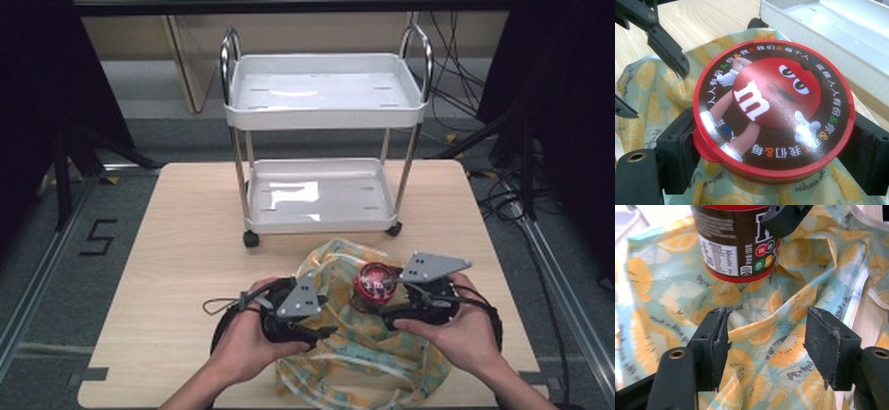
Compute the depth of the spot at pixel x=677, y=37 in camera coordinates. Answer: 38.3 centimeters
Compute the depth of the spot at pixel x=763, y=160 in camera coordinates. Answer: 6.1 centimeters
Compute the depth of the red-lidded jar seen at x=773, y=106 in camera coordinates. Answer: 7.1 centimeters
